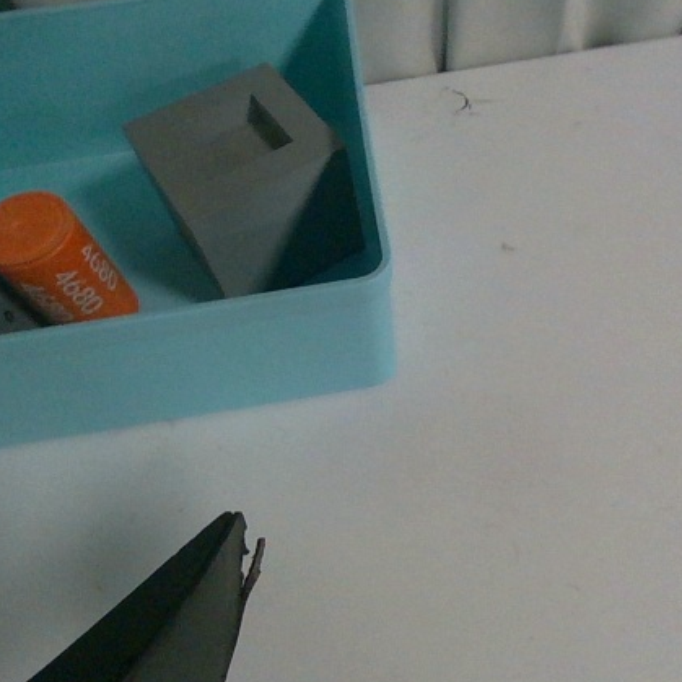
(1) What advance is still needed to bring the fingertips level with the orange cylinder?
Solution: Close to 22.7 cm.
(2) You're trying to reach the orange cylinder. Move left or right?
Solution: Should be left.
